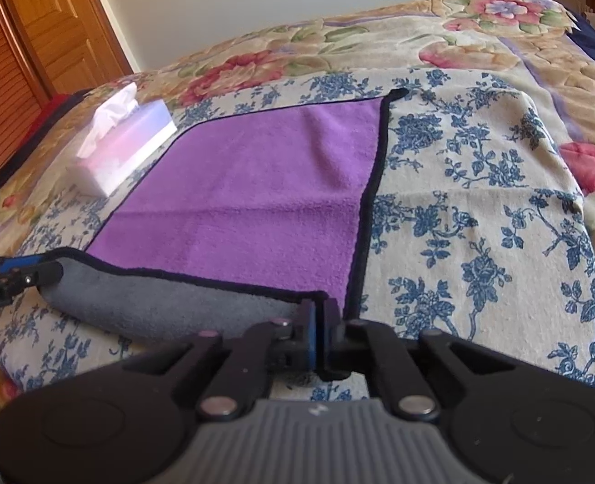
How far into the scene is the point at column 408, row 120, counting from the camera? 0.304 m
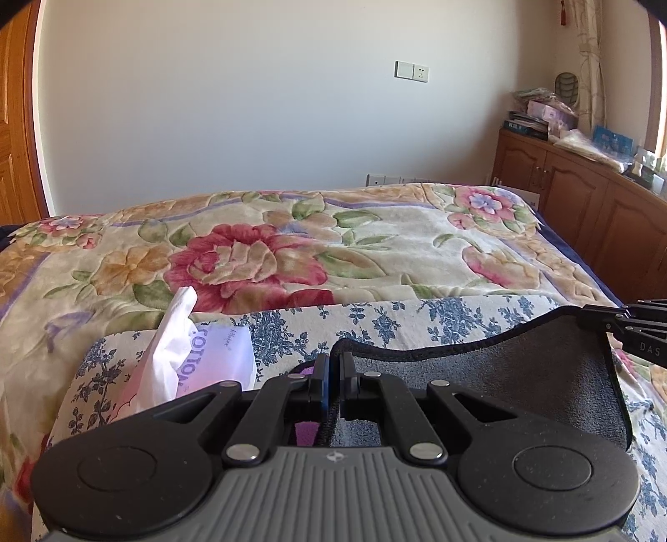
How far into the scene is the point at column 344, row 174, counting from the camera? 1.449 m
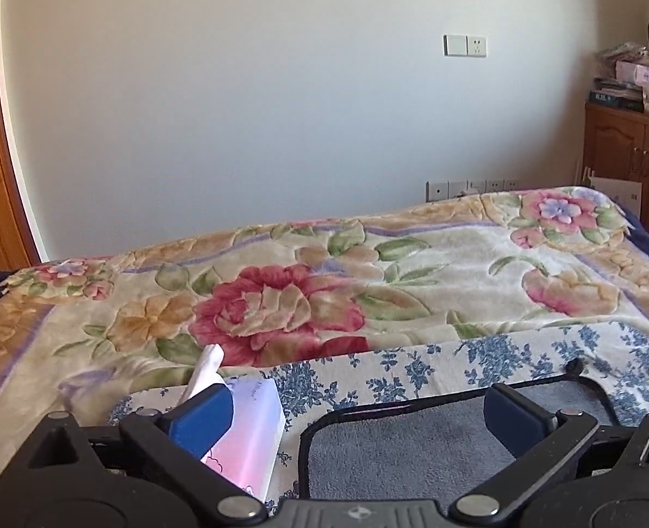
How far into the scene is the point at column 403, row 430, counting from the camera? 0.339 m
